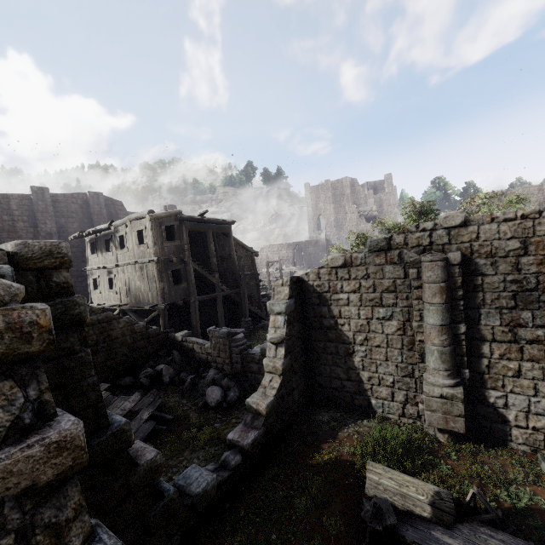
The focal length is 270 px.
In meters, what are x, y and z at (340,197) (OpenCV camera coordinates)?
(16.18, -18.01, 65.12)

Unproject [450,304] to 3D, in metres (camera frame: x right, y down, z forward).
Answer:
(5.14, 0.92, 7.85)

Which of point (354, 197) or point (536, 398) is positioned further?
point (354, 197)

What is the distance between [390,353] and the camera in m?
9.28

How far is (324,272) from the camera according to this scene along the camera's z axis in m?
10.2

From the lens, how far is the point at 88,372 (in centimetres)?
457

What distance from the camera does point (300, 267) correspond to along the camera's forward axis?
1924 inches

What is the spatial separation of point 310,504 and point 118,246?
60.1ft

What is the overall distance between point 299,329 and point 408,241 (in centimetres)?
495

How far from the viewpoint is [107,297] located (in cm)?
2014

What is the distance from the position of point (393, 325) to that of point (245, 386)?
7.26 m

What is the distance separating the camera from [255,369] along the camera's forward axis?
41.7 feet

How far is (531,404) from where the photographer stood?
24.2 feet

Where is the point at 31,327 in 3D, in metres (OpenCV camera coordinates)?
(-2.09, 0.48, 2.36)

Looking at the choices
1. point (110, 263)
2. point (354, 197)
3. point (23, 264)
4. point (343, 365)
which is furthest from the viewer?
point (354, 197)

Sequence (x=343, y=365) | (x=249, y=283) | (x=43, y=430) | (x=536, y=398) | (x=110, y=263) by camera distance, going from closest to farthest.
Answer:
(x=43, y=430) < (x=536, y=398) < (x=343, y=365) < (x=110, y=263) < (x=249, y=283)

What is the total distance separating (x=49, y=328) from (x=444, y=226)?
30.0 feet

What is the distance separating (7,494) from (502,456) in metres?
10.4

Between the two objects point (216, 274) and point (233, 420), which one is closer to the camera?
point (233, 420)

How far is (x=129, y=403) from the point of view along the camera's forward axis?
1077cm

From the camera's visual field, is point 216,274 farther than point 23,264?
Yes

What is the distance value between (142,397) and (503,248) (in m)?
13.7

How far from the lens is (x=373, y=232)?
180 feet
